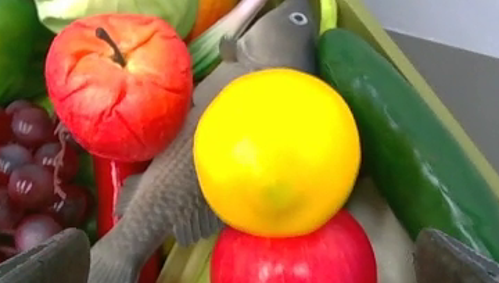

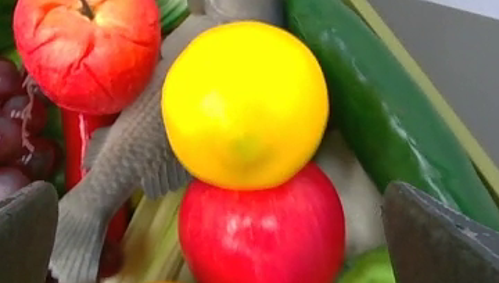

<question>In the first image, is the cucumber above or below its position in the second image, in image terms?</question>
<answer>below</answer>
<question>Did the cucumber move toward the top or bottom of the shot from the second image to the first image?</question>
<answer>bottom</answer>
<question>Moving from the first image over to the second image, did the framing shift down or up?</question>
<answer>down</answer>
